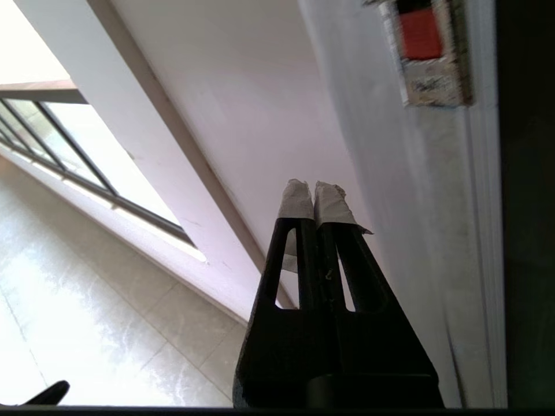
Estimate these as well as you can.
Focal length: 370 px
Prompt: Depth reading at the spot at pixel [15, 363], in meters?
Response: about 2.24 m

Prompt: Would you say the spot at pixel [447, 326] is behind the spot at pixel [422, 187], depth-wise, from the camera's view? Write 1 for yes and 0 for no.
Response: 1

Prompt: What's the z-distance of the spot at pixel [126, 224] from the camera, in meters?
Response: about 2.10 m

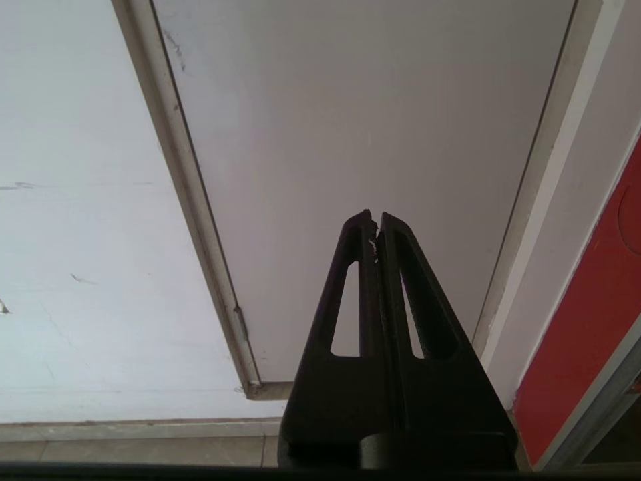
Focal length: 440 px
Prompt: Depth reading at the spot at pixel [496, 188], in meters?
Response: about 0.69 m

Prompt: Would you say the spot at pixel [212, 71] is behind the spot at pixel [125, 445], depth-wise, from the camera's view? Write 1 for yes and 0 for no.
Response: 0

Prompt: What's the z-distance of the spot at pixel [288, 369] from the camera, in meters?
Response: about 1.04 m

